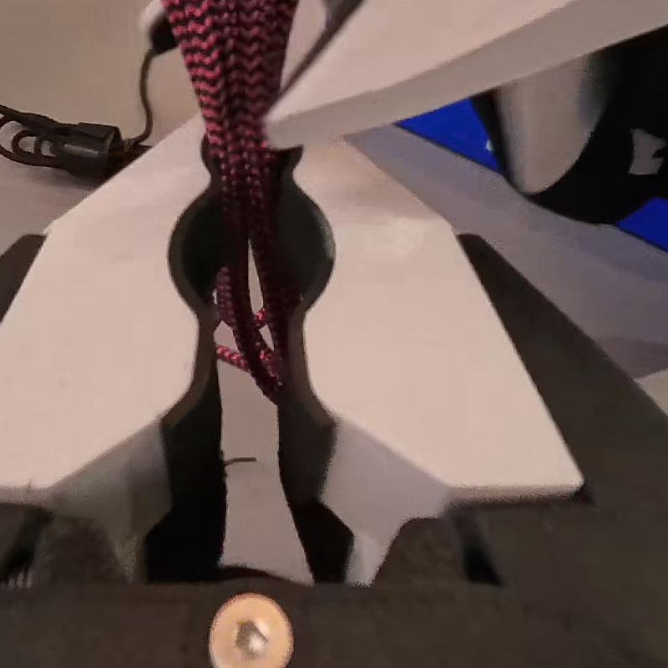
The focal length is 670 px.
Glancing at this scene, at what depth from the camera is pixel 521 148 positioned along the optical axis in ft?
0.39

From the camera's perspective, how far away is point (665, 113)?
168mm

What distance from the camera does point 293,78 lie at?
3.32 inches

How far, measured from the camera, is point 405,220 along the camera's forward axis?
0.10 m

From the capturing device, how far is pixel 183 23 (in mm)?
92

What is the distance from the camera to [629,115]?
0.527ft

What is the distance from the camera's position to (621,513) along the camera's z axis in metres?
0.07
